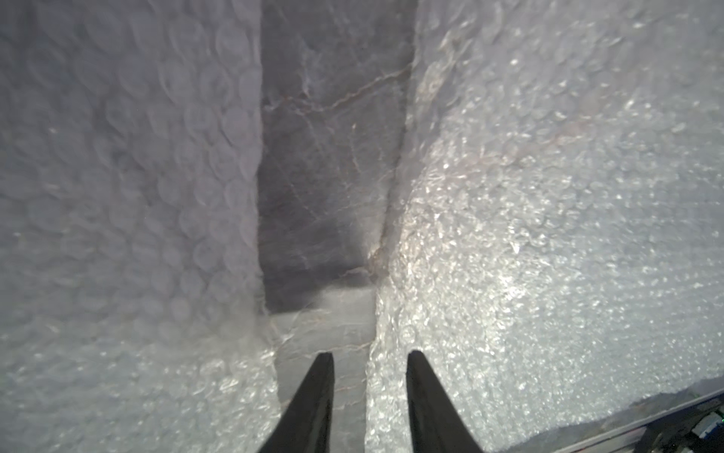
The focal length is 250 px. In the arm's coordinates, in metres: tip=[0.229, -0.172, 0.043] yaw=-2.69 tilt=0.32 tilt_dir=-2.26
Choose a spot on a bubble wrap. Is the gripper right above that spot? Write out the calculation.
Bubble wrap: pixel (551, 288)
Going straight down, the gripper lands at: (348, 321)
Error right in the image ≈ 0.120 m
Error up in the image ≈ -0.004 m
Image right, in the arm's axes = (cos(yaw), sin(yaw)) = (cos(-2.69), sin(-2.69)) = (-0.900, -0.436)
Image up, in the arm's axes = (-sin(yaw), cos(yaw)) = (0.436, -0.900)
Move = error right · image right + error up · image up = 0.120 · (-0.900, -0.436) + (-0.004) · (0.436, -0.900) = (-0.110, -0.049) m
Target = tip + move = (0.229, -0.172) + (-0.110, -0.049) = (0.119, -0.221) m
Distance to move = √((-0.110)² + (-0.049)²) = 0.120 m
Lined up (within 0.02 m)? 0.120 ≥ 0.02, so no
